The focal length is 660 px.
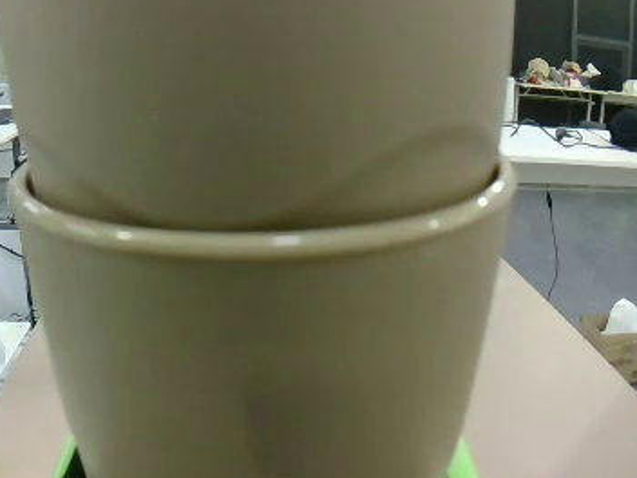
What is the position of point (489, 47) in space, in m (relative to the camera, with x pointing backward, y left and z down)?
(-0.071, -0.020, -0.021)

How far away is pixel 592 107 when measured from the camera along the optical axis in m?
5.786

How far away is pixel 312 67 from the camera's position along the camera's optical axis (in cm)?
6.1

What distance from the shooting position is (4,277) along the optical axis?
224.4 centimetres

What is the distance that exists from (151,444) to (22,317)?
248.0 cm

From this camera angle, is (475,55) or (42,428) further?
(42,428)

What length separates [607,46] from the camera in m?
6.230

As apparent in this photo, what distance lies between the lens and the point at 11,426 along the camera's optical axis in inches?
18.62

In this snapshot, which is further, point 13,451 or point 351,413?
point 13,451

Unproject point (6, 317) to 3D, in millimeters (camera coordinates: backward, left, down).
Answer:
(-2274, 1177, 306)

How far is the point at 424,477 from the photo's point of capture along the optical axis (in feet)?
0.303

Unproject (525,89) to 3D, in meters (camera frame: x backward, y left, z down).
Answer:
(-5.655, -1.903, -1.330)

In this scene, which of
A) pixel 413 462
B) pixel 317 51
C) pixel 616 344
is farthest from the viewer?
pixel 616 344

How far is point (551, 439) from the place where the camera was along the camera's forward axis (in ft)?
1.617

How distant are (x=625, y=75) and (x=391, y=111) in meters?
7.307

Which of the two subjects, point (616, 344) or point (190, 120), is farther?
point (616, 344)

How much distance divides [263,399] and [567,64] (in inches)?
272.64

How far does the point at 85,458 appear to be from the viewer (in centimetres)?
9.2

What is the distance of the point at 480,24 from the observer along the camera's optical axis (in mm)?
68

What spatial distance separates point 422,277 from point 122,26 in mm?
42

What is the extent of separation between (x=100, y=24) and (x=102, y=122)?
1.0 cm

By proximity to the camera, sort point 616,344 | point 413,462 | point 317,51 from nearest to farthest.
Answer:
point 317,51
point 413,462
point 616,344

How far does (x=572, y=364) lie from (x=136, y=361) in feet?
2.016
